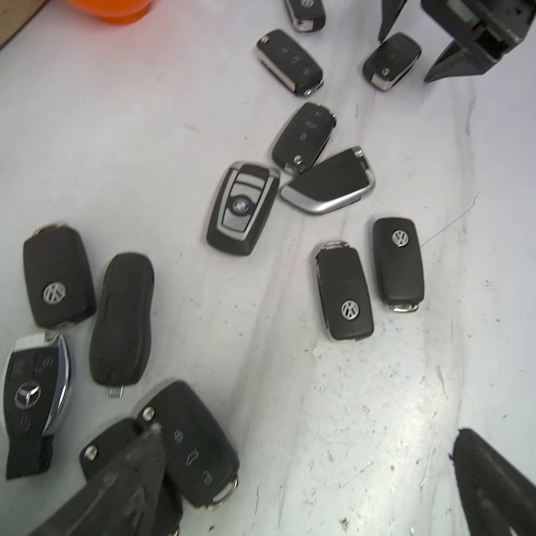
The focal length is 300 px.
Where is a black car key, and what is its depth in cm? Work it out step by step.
Pixel: (60, 288)
Endpoints: (46, 225), (67, 323)
Size in pixels = sqrt((67 - 46)**2 + (323 - 225)**2) = 100 px
True size ~ 6.4 cm
Depth = focal length * true size / size in pixels = 300 * 6.4 / 100 = 19.2 cm
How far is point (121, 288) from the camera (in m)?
0.188
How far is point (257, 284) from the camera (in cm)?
21.9
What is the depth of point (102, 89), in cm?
25.3
